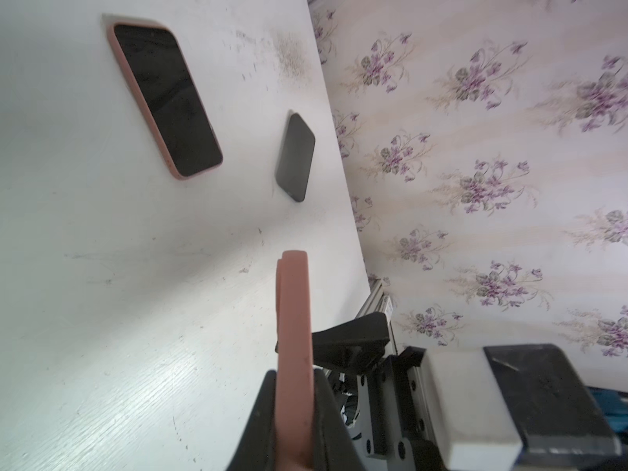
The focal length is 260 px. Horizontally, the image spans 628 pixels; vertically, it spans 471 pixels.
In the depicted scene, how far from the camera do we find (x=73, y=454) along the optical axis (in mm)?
193

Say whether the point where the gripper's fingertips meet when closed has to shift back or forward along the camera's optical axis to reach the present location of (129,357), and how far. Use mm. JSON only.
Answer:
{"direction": "forward", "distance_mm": 135}

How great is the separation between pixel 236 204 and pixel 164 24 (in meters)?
0.211

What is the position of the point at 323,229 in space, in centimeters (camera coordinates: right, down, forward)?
(1.7, -1.1, 55.9)

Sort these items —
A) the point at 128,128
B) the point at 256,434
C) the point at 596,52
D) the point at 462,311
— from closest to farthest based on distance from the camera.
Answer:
the point at 256,434, the point at 128,128, the point at 596,52, the point at 462,311

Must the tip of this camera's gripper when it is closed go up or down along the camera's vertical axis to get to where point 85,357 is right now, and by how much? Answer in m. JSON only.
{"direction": "down", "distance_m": 0.044}

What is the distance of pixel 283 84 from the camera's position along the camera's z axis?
0.487 m

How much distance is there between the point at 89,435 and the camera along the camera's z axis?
202 mm

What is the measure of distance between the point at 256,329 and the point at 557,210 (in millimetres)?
656

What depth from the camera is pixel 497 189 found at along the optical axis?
62.9 cm

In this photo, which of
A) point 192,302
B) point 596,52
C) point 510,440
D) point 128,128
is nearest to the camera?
point 510,440

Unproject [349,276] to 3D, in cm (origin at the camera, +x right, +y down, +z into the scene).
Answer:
(8.1, 9.2, 64.2)

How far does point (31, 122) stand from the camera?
0.618 feet

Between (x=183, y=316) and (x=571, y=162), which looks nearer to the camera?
(x=183, y=316)

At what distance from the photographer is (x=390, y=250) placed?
0.787 metres

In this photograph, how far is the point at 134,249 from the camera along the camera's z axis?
24.3 cm

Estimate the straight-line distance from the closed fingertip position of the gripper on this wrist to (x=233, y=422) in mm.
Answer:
294

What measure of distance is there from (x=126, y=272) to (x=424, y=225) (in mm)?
678

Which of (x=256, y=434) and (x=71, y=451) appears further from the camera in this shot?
(x=71, y=451)

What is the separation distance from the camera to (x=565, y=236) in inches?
23.57

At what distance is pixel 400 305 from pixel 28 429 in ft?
2.624

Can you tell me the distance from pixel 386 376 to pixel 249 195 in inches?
10.89

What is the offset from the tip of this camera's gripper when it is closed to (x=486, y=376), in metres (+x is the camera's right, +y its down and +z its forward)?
(0.079, 0.006, 0.021)

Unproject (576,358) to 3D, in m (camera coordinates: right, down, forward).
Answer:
(0.596, 0.263, 0.651)

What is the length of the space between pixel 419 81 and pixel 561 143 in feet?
1.002

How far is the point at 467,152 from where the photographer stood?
24.95 inches

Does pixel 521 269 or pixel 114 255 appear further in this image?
pixel 521 269
